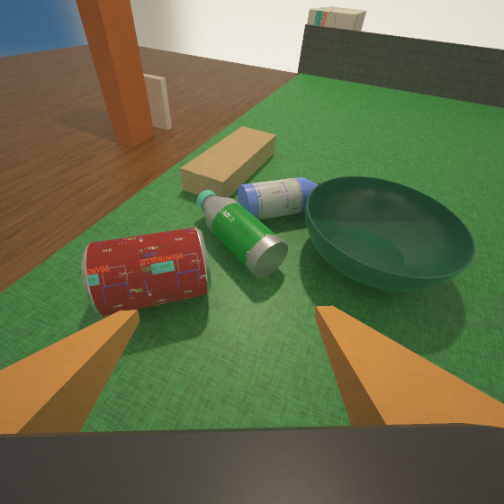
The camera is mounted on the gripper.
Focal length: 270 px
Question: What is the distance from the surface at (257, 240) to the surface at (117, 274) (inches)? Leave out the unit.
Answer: 5.7

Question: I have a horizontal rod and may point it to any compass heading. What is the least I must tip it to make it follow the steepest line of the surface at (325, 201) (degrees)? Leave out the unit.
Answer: 61

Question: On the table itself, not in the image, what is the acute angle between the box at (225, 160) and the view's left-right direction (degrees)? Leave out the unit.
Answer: 65

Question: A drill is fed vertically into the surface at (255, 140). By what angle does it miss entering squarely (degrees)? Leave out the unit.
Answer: 0

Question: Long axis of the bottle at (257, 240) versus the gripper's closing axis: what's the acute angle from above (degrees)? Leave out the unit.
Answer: 53

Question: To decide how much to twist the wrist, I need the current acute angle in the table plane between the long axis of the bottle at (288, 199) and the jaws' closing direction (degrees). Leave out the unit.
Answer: 19

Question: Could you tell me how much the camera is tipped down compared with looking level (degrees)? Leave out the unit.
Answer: 45

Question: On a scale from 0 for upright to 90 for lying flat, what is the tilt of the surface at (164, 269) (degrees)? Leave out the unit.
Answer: 44

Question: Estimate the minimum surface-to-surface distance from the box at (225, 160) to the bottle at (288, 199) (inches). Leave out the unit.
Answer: 1.0

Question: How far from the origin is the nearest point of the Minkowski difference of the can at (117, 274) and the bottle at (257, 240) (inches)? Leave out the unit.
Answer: 1.2

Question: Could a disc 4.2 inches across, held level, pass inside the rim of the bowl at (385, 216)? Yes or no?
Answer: Yes

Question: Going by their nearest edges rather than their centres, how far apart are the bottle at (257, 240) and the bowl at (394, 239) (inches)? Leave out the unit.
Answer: 1.2

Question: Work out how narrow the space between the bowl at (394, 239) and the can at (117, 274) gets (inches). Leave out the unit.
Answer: 4.9

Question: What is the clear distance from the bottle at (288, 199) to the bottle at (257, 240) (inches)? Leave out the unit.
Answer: 0.2

